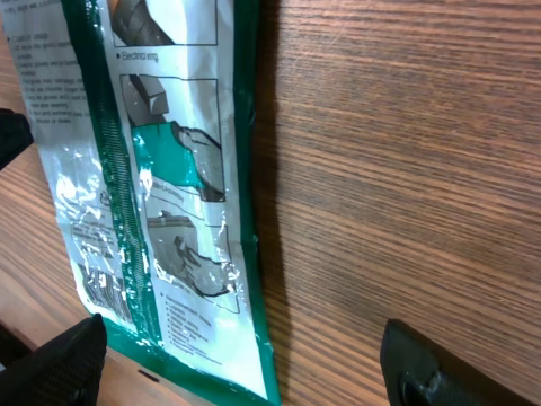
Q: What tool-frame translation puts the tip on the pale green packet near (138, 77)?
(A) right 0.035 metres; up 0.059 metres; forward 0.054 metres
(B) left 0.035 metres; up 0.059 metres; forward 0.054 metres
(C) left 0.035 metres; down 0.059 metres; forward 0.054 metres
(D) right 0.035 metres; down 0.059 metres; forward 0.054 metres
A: B
